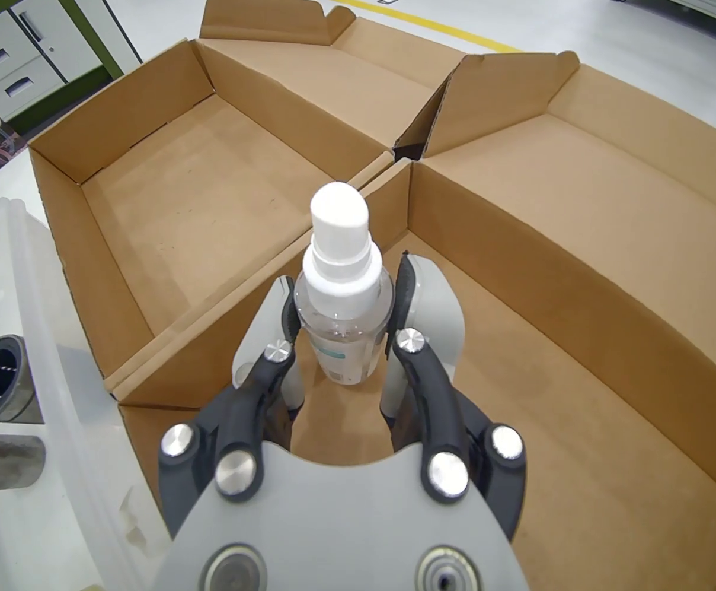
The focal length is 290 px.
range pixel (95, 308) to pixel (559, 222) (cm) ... 28.2
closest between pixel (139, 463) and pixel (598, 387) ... pixel (139, 463)
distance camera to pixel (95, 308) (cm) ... 17.4
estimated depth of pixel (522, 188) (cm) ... 15.9
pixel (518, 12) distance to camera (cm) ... 131.2
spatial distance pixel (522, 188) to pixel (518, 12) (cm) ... 201.9
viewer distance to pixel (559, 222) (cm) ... 14.3
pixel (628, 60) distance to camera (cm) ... 107.9
